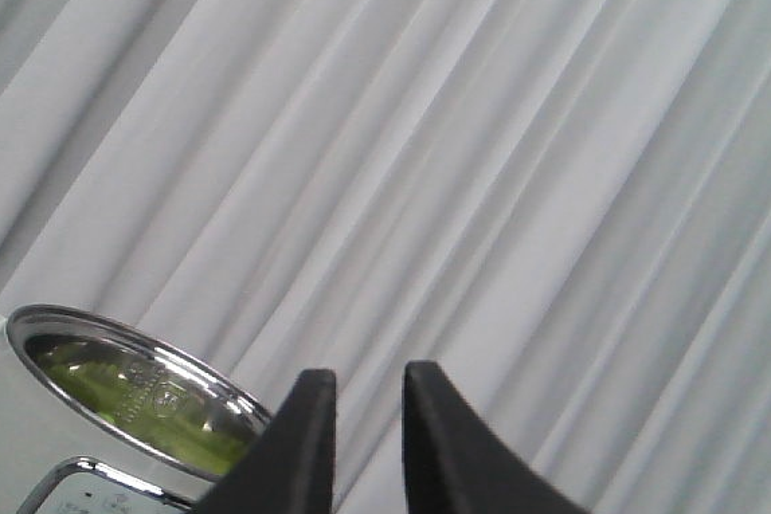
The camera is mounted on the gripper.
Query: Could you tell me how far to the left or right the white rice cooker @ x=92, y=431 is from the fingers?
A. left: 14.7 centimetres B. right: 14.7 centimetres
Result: A. left: 14.7 centimetres
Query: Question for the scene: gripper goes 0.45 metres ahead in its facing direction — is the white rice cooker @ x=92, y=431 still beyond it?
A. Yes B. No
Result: B. No
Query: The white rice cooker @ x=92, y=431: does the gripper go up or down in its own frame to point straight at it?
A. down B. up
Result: A. down
